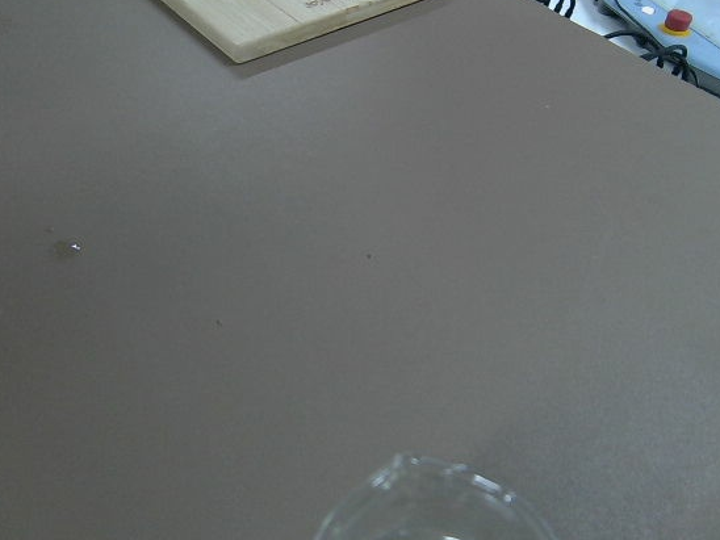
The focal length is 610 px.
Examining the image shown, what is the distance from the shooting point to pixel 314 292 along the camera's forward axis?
13.53 inches

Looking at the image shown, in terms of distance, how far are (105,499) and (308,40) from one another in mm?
395

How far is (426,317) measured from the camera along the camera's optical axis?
0.337 m

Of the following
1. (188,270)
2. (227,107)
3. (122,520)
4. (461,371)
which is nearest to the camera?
(122,520)

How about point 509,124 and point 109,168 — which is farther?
point 509,124

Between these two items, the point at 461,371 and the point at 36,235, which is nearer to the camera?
the point at 461,371

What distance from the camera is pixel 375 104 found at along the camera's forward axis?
46.4 cm

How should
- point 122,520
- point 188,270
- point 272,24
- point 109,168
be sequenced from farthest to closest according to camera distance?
point 272,24, point 109,168, point 188,270, point 122,520

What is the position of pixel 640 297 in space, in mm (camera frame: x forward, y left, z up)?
(353, -164, -16)

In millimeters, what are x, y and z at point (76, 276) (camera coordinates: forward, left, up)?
(343, 158, -4)

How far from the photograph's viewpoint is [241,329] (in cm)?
32.6

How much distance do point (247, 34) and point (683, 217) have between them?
1.162ft

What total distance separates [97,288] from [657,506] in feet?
0.991

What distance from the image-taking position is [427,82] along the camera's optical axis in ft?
1.602

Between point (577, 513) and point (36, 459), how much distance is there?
242 mm

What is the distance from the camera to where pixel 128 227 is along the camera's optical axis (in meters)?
0.369

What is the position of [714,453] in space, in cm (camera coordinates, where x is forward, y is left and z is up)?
(29.2, -17.1, -8.9)

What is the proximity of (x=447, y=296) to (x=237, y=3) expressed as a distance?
339mm

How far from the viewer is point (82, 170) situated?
1.310 feet

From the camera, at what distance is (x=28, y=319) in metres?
0.323

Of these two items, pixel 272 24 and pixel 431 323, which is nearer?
pixel 431 323

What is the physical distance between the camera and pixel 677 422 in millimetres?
302

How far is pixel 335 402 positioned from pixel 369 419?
0.062ft
